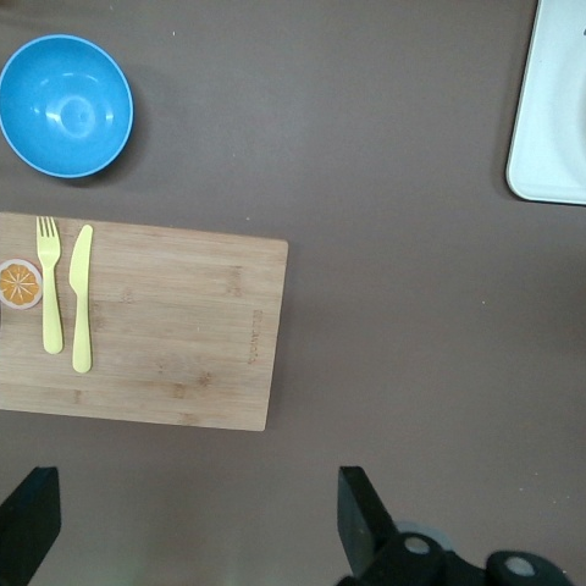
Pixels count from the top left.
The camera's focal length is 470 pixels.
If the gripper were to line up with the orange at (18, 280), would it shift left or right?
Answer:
Left!
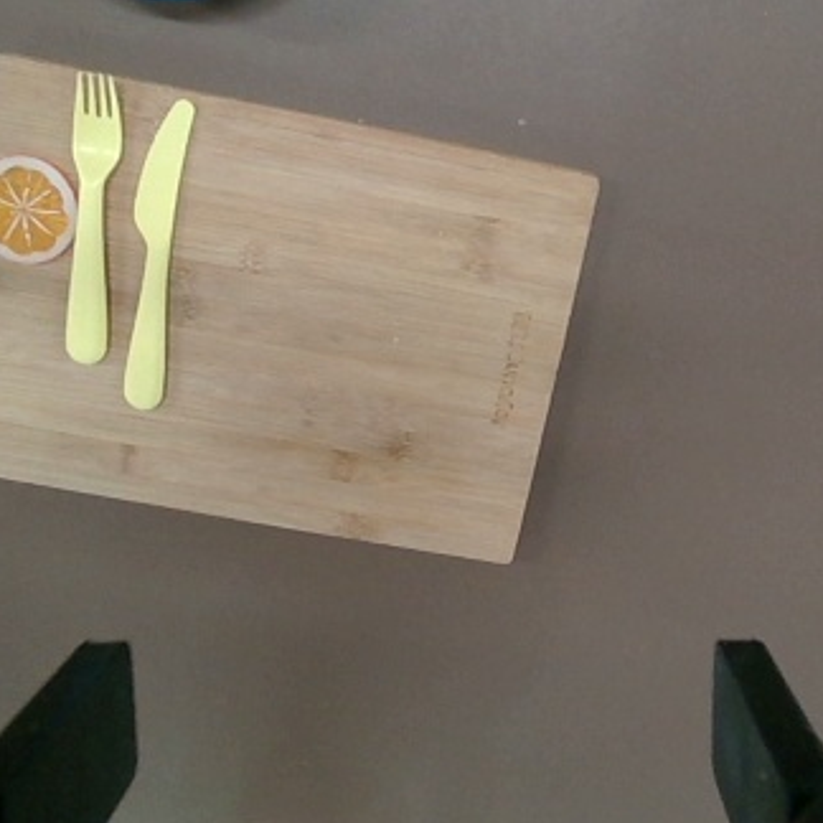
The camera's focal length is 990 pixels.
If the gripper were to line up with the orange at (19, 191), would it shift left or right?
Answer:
Left!
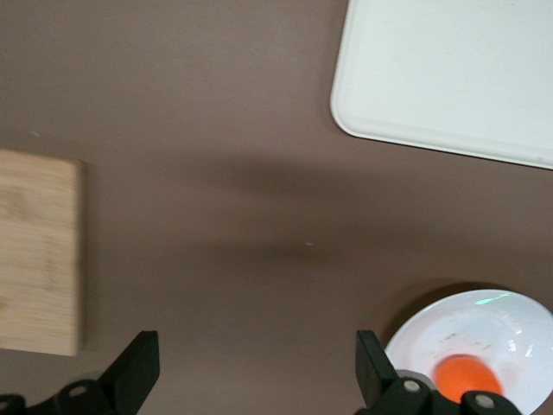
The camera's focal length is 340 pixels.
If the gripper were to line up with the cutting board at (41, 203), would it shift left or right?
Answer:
Left!
